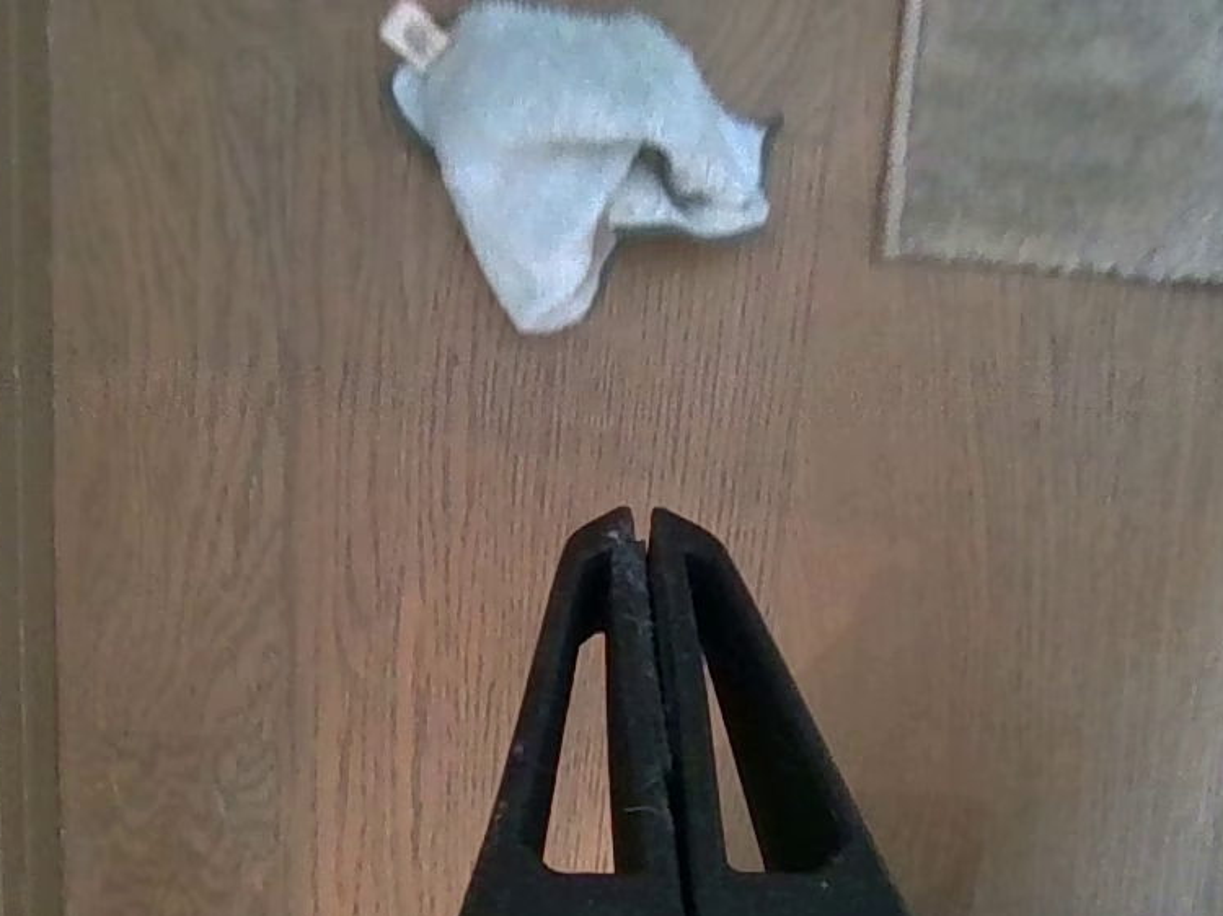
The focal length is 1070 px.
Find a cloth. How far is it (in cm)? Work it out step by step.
Location: (582, 155)
Edges: (444, 184), (691, 56)
Apparent size = sqrt((691 - 444)^2 + (184 - 56)^2) = 278 px
Physical size: about 12.0 cm
Depth = focal length * physical size / apparent size = 1070 * 12.0 / 278 = 46.2 cm
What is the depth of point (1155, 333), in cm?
52.6
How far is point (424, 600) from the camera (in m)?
0.55
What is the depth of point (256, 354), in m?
0.53
